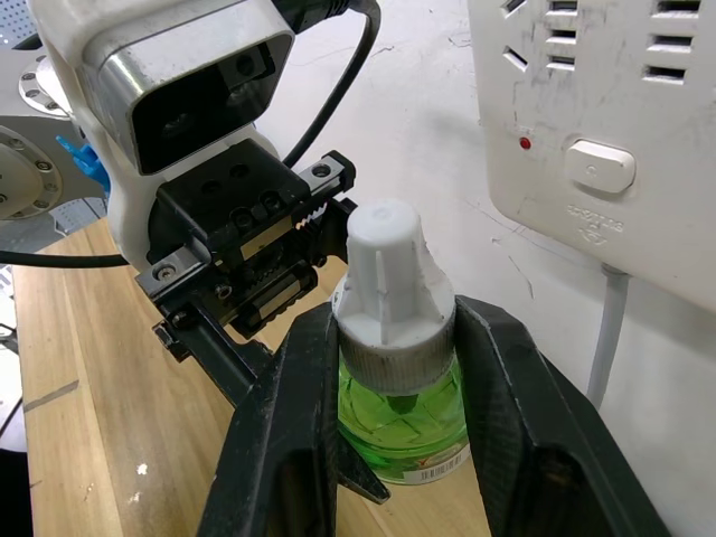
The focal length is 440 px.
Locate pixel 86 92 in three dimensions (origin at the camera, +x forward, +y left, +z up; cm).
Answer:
(9.2, 5.8, 3.7)

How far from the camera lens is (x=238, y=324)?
0.149 meters

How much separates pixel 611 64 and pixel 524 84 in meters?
0.026

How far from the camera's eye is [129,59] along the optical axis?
0.260ft

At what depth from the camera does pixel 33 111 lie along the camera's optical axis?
16.3 cm

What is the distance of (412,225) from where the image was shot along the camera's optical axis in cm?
8.1

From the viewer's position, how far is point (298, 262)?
0.511 ft

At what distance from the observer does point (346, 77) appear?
7.07 inches

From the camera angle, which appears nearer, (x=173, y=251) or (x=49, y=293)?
(x=173, y=251)

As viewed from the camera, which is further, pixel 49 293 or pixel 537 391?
pixel 49 293

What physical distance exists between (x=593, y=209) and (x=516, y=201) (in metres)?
0.029

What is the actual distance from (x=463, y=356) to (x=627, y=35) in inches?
3.19

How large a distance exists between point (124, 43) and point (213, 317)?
2.88 inches

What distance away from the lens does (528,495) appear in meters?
0.063

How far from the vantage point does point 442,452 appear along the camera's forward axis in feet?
0.342

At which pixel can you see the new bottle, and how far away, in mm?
(394, 387), 90 mm

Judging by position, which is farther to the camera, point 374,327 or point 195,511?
point 195,511

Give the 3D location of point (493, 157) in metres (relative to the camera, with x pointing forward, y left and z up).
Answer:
(0.154, -0.048, 0.039)
